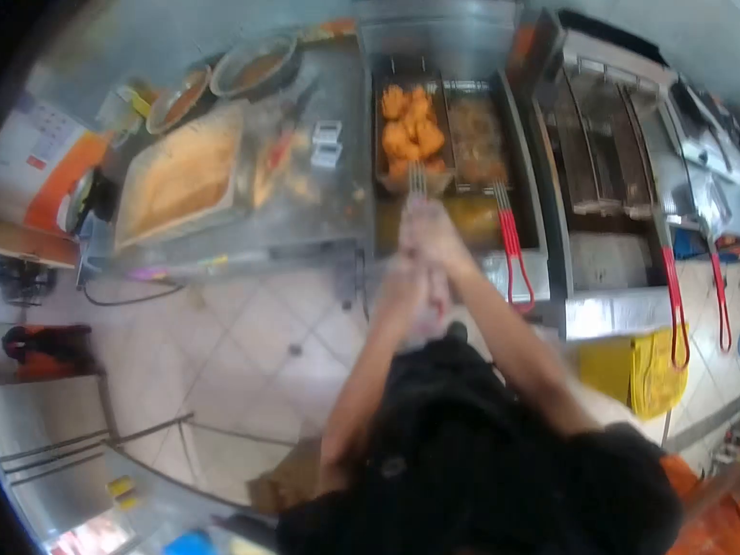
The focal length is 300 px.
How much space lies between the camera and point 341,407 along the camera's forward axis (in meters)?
0.369

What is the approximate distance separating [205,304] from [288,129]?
1.323 meters

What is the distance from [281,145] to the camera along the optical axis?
744 millimetres

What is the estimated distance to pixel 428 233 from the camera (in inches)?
15.55

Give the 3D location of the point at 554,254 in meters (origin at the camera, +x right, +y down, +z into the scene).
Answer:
(0.402, -0.055, 0.559)

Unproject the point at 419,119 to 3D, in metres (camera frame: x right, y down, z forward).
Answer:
(0.102, -0.362, 0.597)

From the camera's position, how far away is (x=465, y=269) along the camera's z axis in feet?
1.213

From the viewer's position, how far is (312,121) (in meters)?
0.738

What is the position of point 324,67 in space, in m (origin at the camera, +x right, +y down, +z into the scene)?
(-0.179, -0.704, 0.802)

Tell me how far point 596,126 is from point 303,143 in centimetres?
80.6

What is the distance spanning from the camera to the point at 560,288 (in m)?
0.542

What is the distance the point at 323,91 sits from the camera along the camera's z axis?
2.475 ft

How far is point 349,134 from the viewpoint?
70.0 centimetres

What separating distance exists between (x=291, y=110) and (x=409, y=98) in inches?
14.53

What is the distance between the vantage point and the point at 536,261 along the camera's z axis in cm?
57.0

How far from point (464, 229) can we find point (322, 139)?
43.8 centimetres
